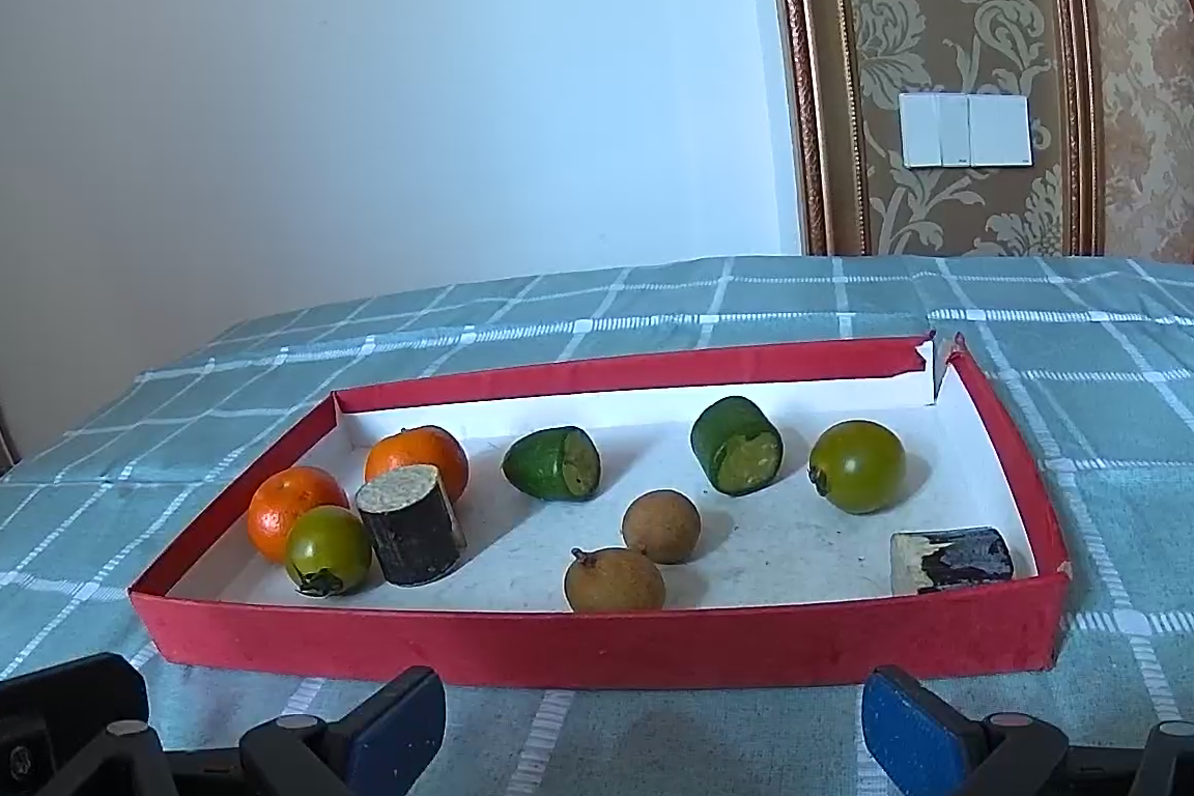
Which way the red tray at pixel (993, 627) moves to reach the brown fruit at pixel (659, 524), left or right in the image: left.
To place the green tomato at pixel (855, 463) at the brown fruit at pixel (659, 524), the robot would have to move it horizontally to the left in the image.
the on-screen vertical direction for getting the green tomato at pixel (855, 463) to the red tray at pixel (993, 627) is down
